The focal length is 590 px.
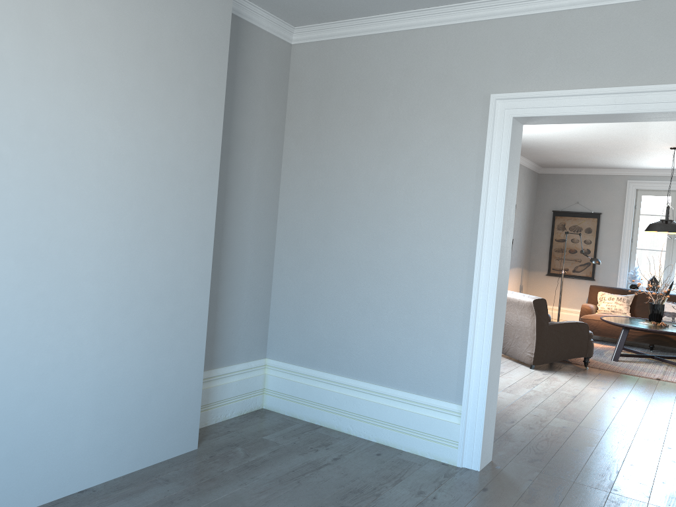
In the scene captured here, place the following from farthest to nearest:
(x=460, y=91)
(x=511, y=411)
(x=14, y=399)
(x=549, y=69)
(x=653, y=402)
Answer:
1. (x=653, y=402)
2. (x=511, y=411)
3. (x=460, y=91)
4. (x=549, y=69)
5. (x=14, y=399)

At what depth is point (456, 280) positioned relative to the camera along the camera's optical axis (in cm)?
354

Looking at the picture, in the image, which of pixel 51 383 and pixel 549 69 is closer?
pixel 51 383

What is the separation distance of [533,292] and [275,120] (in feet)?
24.6

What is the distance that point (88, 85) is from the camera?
2.62 meters

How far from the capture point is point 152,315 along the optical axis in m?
3.04

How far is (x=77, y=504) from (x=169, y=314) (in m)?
0.98

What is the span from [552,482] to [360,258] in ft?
5.76

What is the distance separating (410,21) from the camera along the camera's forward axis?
12.1 ft

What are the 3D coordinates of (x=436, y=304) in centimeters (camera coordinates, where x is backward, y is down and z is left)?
(-360, 34, -61)

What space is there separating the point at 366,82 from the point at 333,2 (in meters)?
0.54

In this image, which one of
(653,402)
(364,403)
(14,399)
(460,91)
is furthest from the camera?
(653,402)

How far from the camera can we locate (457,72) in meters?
3.56

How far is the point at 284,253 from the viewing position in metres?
4.25

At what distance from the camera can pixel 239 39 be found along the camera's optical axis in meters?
3.79

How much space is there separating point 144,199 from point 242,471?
1528mm

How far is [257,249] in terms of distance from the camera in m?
4.13

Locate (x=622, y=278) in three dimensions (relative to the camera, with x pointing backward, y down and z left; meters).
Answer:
(-9.57, 0.48, -4.65)

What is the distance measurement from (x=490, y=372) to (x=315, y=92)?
7.28 feet

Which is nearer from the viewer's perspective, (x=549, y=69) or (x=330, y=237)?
(x=549, y=69)

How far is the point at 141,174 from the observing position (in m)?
2.91

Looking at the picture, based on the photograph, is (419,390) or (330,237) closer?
(419,390)

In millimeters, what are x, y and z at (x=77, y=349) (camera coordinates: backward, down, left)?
(-2694, 459, 1198)
